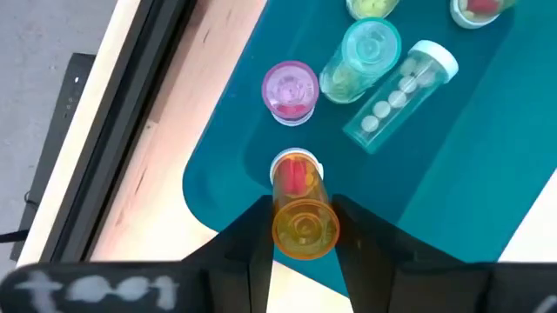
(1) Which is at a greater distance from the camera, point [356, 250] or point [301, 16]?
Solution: point [301, 16]
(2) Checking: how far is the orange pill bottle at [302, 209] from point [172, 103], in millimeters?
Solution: 131
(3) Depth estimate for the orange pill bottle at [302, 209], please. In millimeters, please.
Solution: 88
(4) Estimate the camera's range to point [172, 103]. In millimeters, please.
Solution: 181
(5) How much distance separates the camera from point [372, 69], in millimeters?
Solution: 106
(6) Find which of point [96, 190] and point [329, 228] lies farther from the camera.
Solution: point [96, 190]
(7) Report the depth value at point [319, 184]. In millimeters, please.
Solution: 103
